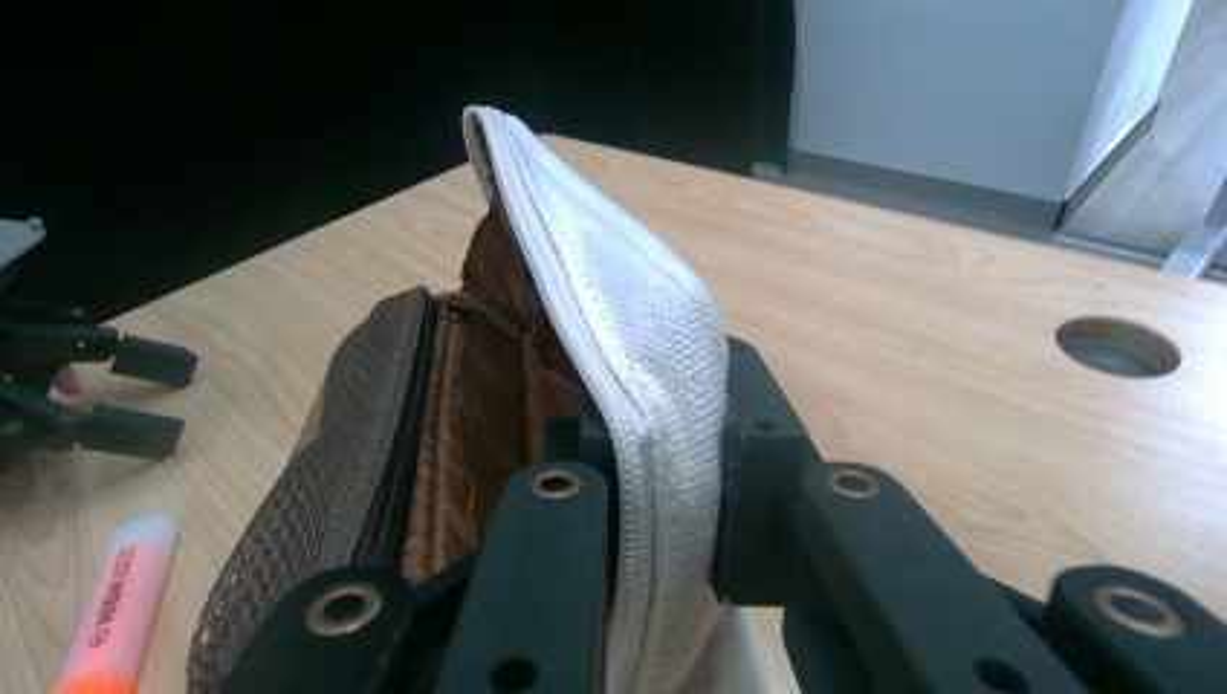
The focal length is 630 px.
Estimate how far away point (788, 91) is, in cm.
185.5
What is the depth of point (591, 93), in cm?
126.3
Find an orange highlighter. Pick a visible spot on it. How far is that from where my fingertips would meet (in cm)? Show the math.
Where the fingertips would meet: at (662, 383), depth ~ 11.2 cm
Orange highlighter: at (120, 611), depth ~ 24.6 cm
Ahead = object depth - fingertip depth = 24.6 - 11.2 = 13.4 cm
Right of the fingertips ~ -20.3 cm
Down from the fingertips ~ 9.8 cm
Total distance = sqrt(ahead**2 + right**2 + down**2) = sqrt(13.4**2 + (-20.3)**2 + 9.8**2) = 26.2 cm
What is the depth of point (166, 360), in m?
0.373
